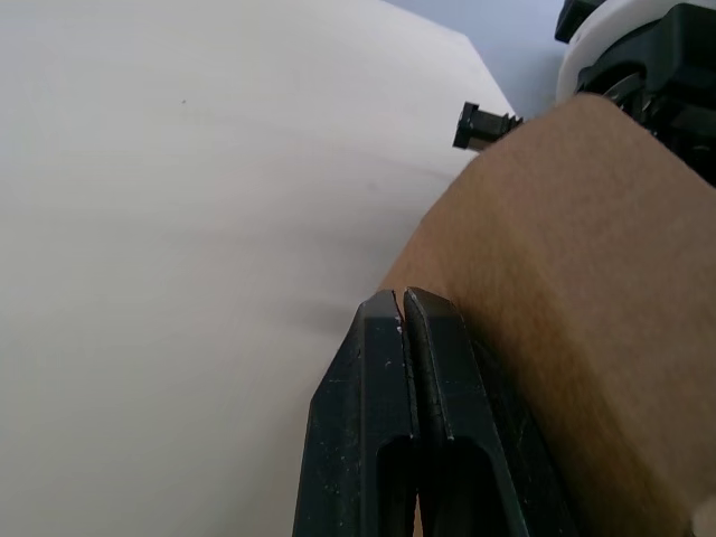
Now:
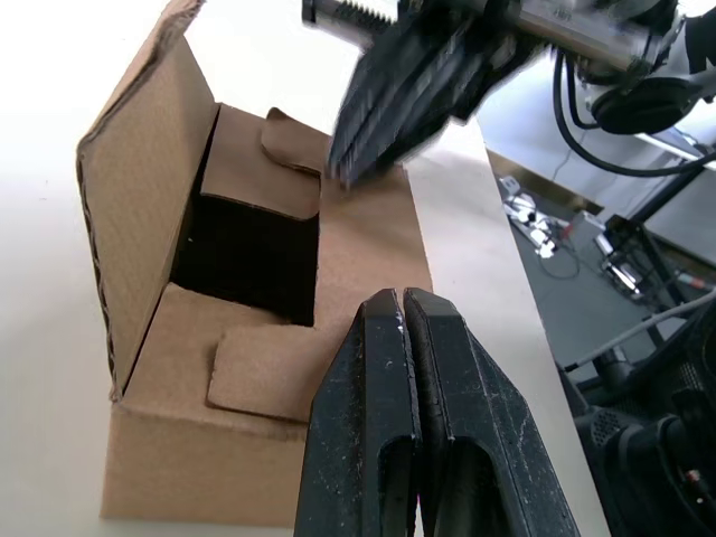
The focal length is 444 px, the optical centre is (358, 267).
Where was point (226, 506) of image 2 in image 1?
out of view
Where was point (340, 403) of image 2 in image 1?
on the gripper
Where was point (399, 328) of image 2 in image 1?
on the gripper
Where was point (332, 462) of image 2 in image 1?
on the gripper
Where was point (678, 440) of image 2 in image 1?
out of view
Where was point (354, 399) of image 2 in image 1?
on the gripper
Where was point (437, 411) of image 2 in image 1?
on the gripper
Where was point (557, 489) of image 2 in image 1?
on the gripper
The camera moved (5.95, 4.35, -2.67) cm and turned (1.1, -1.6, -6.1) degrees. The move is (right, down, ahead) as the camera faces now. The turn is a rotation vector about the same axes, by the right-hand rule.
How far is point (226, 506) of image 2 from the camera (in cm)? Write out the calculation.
In image 1: out of view, so can't triangulate
Depth ≈ 10.0 cm
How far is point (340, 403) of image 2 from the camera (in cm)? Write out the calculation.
In image 1: it moves with the camera, so can't triangulate
Depth ≈ 6.4 cm
